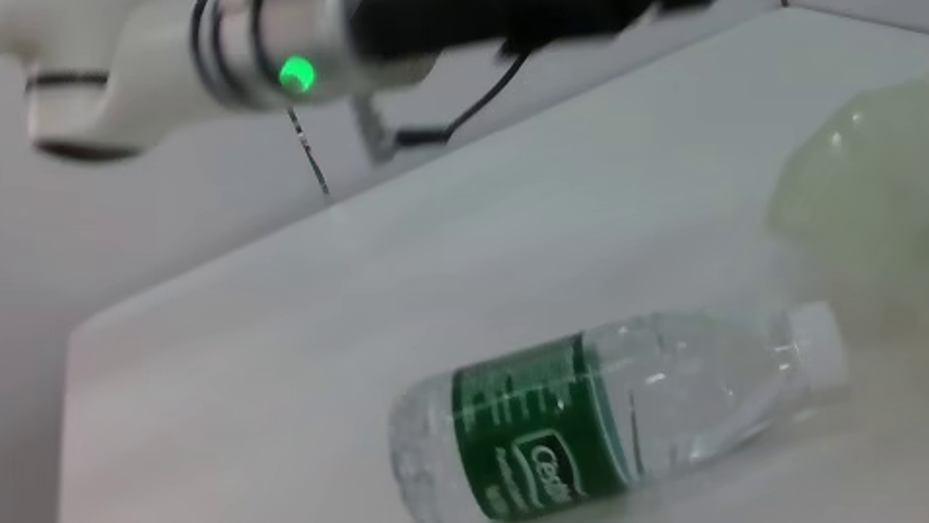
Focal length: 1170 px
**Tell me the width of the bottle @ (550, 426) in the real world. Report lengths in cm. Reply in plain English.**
Roughly 5.9 cm.

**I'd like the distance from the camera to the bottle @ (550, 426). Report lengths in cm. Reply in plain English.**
It's 43.4 cm away.

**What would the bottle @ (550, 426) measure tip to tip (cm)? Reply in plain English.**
17.6 cm or so.

